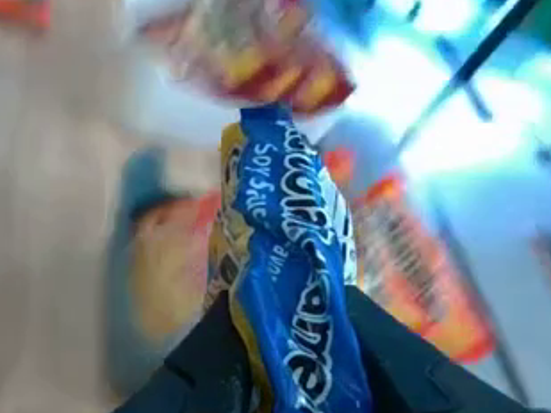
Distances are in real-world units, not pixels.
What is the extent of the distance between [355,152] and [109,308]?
0.636 ft

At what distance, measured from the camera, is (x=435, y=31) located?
3.58 m

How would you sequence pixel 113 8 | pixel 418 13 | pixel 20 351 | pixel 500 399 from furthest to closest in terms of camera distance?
pixel 418 13 > pixel 113 8 > pixel 20 351 > pixel 500 399

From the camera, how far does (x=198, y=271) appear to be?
32.8cm

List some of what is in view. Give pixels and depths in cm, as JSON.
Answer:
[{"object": "blue-and-yellow noodle packet", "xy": [293, 323], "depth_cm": 8.3}]

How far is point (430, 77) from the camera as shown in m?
3.12

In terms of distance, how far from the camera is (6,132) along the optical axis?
0.40 metres

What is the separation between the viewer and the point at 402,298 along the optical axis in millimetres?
331

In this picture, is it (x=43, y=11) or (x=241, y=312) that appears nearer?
(x=241, y=312)

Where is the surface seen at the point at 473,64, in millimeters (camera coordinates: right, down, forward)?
(1105, -797, 3349)

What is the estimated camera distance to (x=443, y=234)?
7.189ft

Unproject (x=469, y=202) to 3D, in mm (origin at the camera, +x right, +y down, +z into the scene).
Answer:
(794, -17, 2445)

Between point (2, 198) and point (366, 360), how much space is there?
1.130 ft

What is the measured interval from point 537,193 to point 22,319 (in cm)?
282.2

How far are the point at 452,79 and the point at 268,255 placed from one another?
334.5 centimetres

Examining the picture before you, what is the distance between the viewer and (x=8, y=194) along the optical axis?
36.7cm

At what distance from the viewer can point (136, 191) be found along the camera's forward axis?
1.127 feet

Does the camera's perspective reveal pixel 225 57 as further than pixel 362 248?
Yes
